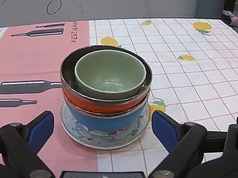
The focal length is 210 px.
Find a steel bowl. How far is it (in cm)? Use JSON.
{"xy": [65, 73], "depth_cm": 28.5}
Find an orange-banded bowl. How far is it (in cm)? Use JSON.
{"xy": [102, 106], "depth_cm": 25.1}
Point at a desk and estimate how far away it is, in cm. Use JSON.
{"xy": [200, 73], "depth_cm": 47.2}
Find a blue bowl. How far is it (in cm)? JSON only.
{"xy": [104, 122], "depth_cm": 26.6}
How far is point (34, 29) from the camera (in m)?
0.684
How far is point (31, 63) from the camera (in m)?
0.522
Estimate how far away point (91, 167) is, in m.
0.284
